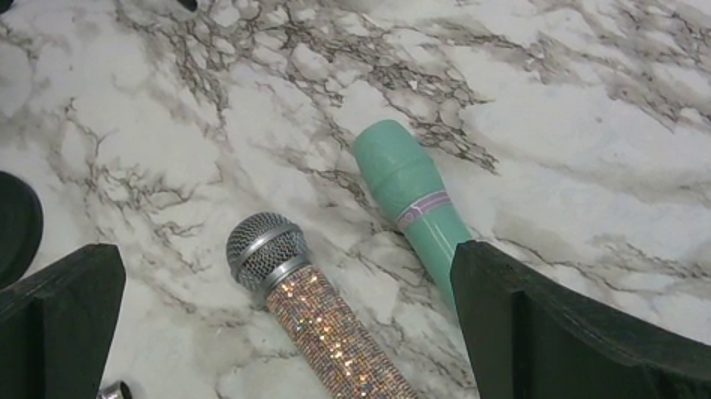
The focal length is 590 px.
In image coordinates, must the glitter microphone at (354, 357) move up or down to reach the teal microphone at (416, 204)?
Up.
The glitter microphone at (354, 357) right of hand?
Yes.
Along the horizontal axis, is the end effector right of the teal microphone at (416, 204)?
No.
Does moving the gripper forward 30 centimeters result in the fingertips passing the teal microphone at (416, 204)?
Yes.
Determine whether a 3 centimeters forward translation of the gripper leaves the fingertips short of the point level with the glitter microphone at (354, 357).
Yes.
